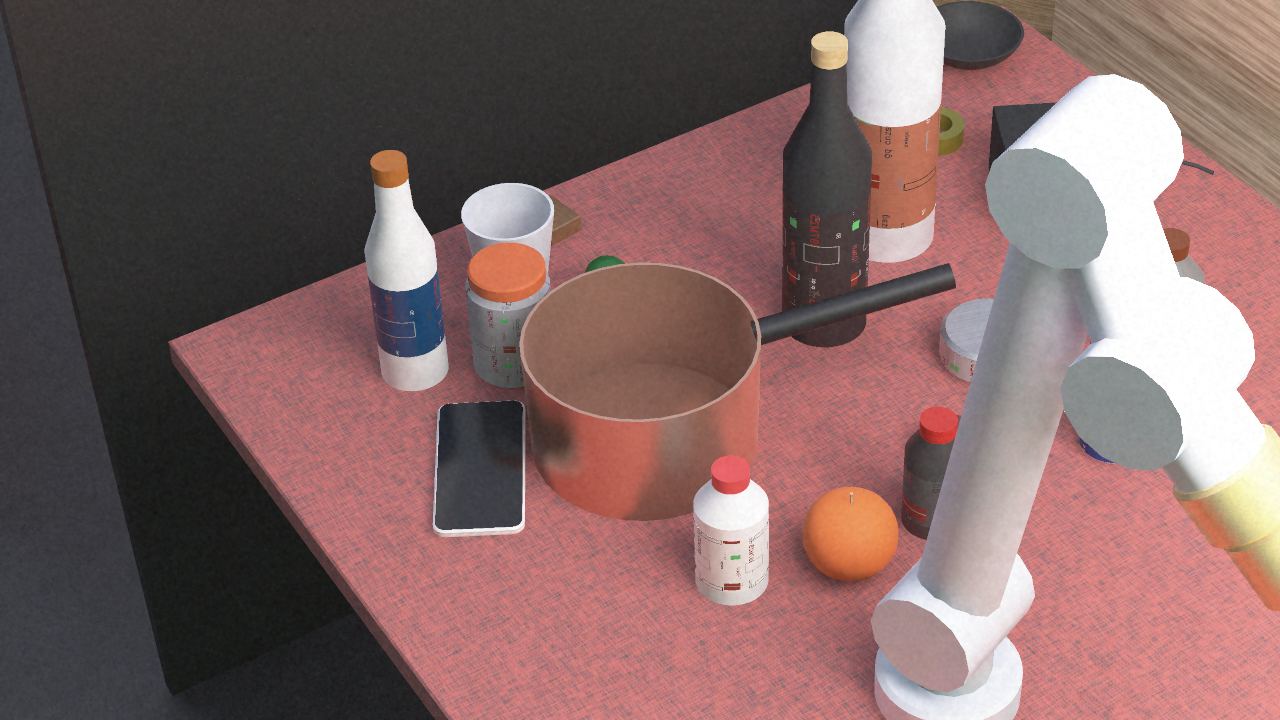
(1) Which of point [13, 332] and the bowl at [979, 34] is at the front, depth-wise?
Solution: Between point [13, 332] and the bowl at [979, 34], the one more in the foreground is the bowl at [979, 34].
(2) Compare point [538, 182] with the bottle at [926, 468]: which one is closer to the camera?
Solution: For point [538, 182] versus the bottle at [926, 468], closer to the camera is the bottle at [926, 468].
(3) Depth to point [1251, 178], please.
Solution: Judging by eye, point [1251, 178] is 2.48 metres from the camera.
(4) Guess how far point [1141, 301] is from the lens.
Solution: Looking through the camera, point [1141, 301] is about 1.49 metres away.
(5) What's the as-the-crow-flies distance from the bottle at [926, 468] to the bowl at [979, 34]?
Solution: Straight-line distance, the bottle at [926, 468] to the bowl at [979, 34]: 0.73 metres.
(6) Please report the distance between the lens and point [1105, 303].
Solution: Point [1105, 303] is at a depth of 1.50 metres.
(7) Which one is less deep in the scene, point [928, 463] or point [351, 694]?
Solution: Out of point [928, 463] and point [351, 694], closest to the camera is point [928, 463].
